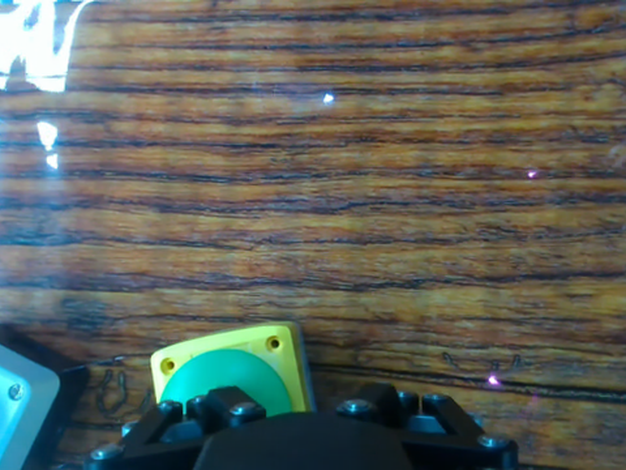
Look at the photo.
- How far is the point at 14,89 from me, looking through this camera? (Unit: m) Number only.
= 0.382
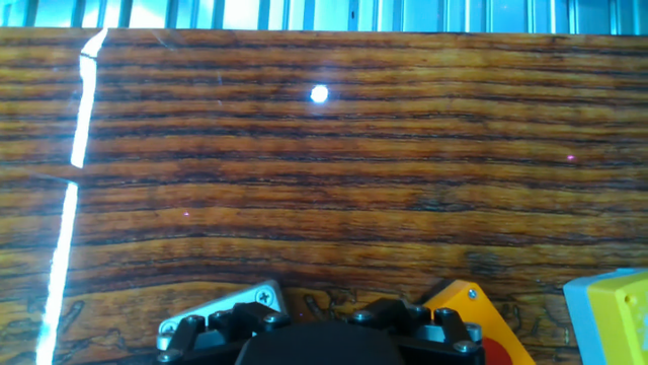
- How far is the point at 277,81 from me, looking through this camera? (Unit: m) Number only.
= 0.395
